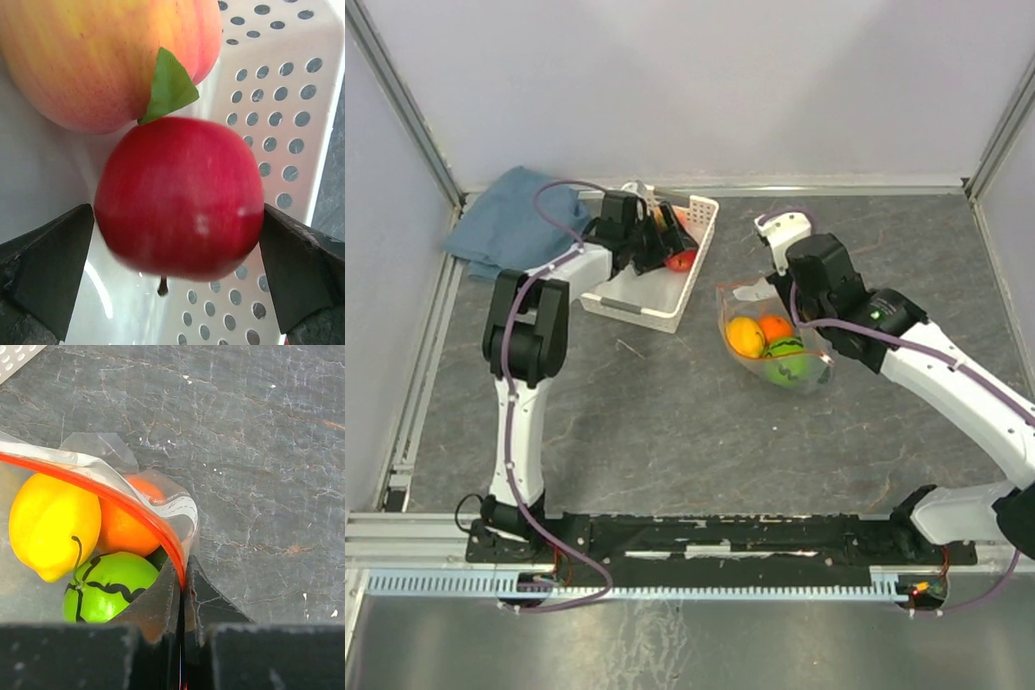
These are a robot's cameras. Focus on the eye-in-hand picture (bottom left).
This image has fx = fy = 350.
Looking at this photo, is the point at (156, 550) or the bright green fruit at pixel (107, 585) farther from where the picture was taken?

The point at (156, 550).

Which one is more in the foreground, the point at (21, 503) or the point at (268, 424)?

The point at (21, 503).

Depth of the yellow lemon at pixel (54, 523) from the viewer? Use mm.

242 millimetres.

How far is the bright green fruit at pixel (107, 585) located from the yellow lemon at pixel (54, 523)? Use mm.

57 millimetres.

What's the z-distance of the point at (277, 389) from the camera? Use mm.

418 millimetres.

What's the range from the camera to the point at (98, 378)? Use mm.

371 millimetres.

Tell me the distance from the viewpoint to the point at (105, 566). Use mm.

260 millimetres.

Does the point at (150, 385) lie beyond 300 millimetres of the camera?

Yes.

